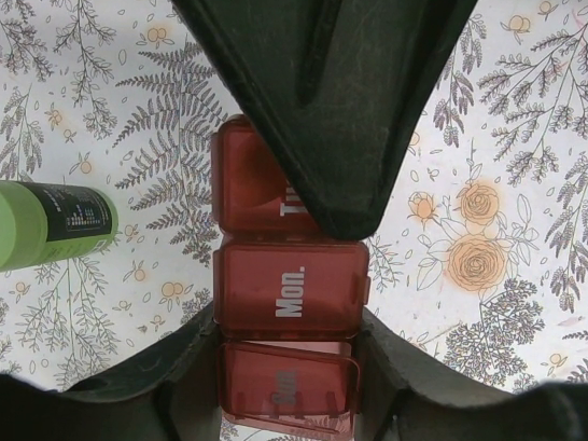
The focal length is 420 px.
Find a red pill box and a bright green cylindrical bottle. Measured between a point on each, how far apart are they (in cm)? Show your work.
Red pill box: at (277, 289), depth: about 10.8 cm
Bright green cylindrical bottle: at (4, 224), depth: about 20.6 cm
Offset in the image plane: about 14.1 cm
Depth offset = 20.6 - 10.8 = 9.8 cm
Total distance = sqrt(offset in the image plane^2 + depth offset^2) = sqrt(14.1^2 + 9.8^2) = 17.2 cm
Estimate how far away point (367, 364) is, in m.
0.105
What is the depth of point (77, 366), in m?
0.327
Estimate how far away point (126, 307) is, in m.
0.318
